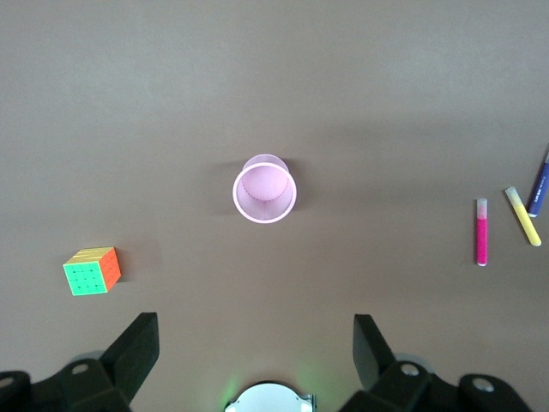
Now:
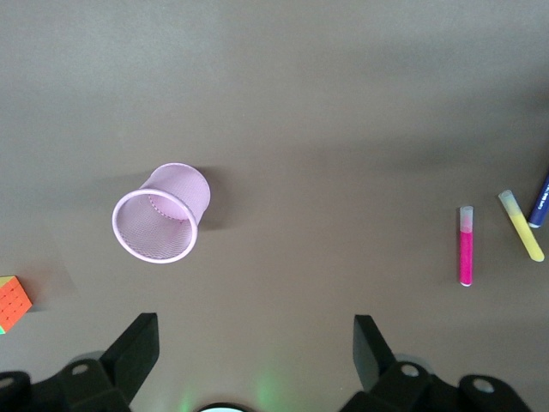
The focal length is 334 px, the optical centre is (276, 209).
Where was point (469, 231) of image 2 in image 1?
[484, 218]
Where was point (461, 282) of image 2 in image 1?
[478, 263]
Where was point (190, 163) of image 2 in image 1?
[276, 154]
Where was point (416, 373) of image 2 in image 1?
on the gripper
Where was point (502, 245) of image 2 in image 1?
[508, 232]
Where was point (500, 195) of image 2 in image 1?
[506, 190]
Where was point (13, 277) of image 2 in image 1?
[112, 248]
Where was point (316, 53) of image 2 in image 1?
[378, 78]
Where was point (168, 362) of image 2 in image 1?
[228, 336]
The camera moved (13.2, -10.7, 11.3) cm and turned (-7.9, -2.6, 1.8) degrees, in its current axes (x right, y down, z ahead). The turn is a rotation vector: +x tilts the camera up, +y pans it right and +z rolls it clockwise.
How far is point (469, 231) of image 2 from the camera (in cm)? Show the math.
Match in image 1: (484, 218)
Lens distortion: small
Without the rotation = (484, 218) rotated by (7.9, 2.6, -1.8) degrees = (507, 164)
Shift in y = 164 - 231 = -67 px
Pixels from centre = 164 - 209 = -45 px
Depth = (focal length × move down - pixels from centre × move ahead) / shift = (334 × (-10.7) - (-45) × 11.3) / (-67) = (-3573.8 - (-508.5)) / (-67) = -3065.3 / (-67) = 45.8 cm
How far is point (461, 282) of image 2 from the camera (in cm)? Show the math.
Match in image 1: (478, 263)
Lens distortion: small
Without the rotation = (478, 263) rotated by (7.9, 2.6, -1.8) degrees = (498, 211)
Shift in y = 211 - 282 = -71 px
Pixels from centre = 211 - 209 = 2 px
Depth = (focal length × move down - pixels from centre × move ahead) / shift = (334 × (-10.7) - 2 × 11.3) / (-71) = (-3573.8 - 22.6) / (-71) = -3596.4 / (-71) = 50.7 cm
